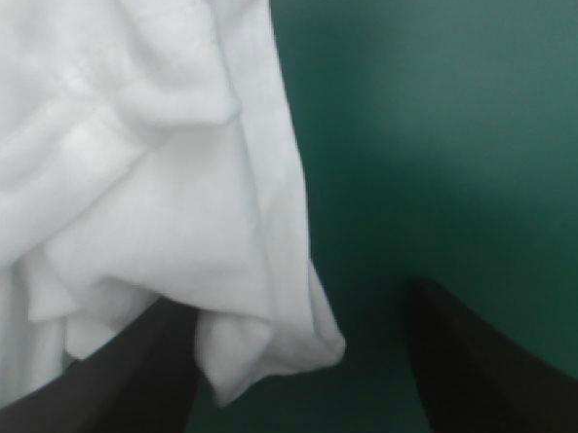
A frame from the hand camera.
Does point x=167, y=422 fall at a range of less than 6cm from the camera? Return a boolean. false
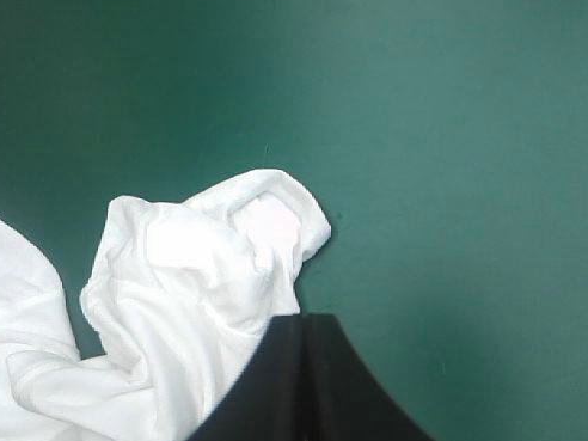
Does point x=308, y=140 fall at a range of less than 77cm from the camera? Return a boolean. true
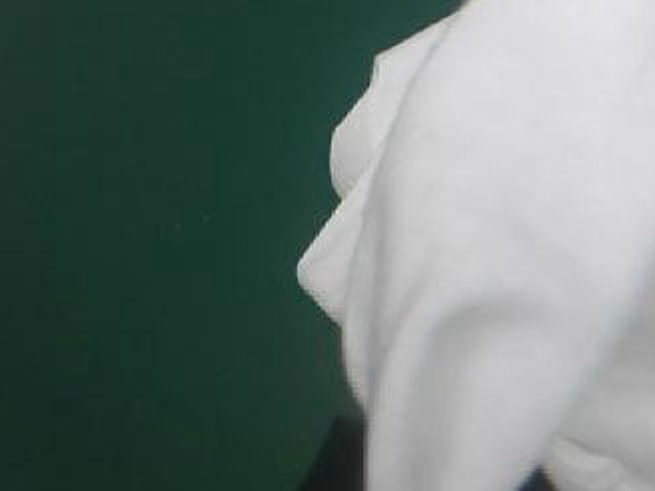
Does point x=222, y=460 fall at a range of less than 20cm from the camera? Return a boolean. false
